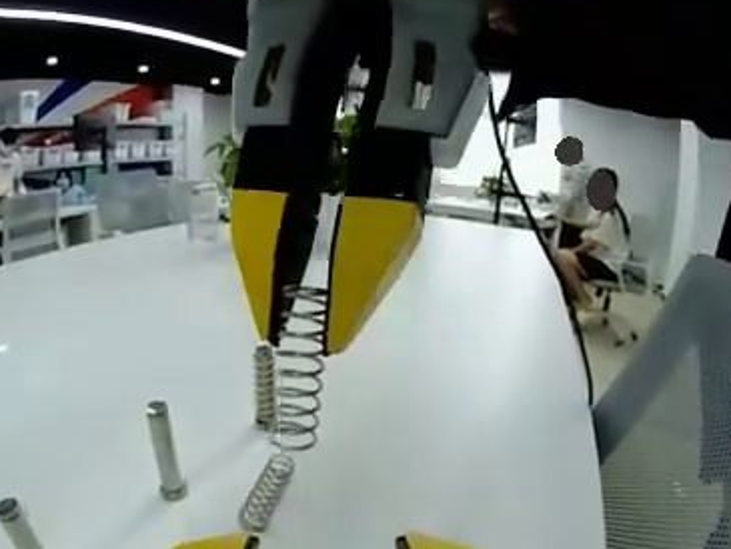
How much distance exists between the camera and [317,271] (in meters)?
0.74

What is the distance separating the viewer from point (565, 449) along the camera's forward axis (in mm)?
260

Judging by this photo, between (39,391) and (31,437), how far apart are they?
75mm

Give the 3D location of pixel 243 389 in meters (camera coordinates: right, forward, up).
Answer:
(-0.098, 0.320, -0.091)

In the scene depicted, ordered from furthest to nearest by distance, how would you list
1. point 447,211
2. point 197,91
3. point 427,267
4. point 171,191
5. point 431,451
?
1. point 197,91
2. point 447,211
3. point 171,191
4. point 427,267
5. point 431,451

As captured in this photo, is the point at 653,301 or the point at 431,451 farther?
the point at 653,301

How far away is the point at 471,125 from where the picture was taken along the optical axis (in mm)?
120

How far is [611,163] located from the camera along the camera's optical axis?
430.0 centimetres

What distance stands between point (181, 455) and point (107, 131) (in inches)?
171.88

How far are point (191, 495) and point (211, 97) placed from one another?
7439 mm

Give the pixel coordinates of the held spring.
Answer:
(299,369)

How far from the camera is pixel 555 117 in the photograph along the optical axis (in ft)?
15.18

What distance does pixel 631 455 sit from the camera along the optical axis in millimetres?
250

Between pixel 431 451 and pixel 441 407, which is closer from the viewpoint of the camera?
pixel 431 451

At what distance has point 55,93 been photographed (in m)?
4.17

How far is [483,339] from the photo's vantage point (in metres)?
0.46

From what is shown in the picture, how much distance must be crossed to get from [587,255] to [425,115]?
313.8 centimetres

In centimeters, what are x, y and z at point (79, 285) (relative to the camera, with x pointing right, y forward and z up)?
(-48.4, 60.3, -0.1)
